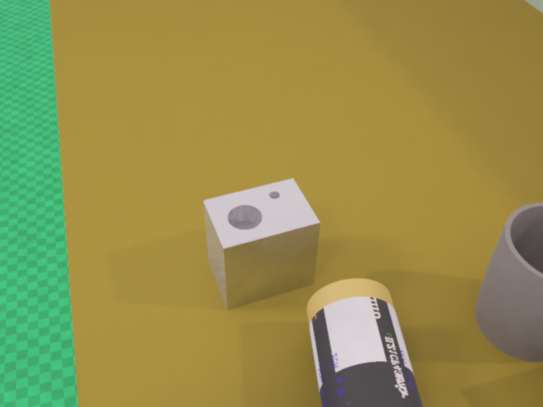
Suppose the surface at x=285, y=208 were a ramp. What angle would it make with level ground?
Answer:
around 0°
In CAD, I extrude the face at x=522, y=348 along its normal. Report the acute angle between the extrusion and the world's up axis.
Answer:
around 85°
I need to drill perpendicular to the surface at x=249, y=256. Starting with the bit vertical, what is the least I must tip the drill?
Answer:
around 90°
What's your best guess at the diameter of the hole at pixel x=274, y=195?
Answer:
around 0.3 inches
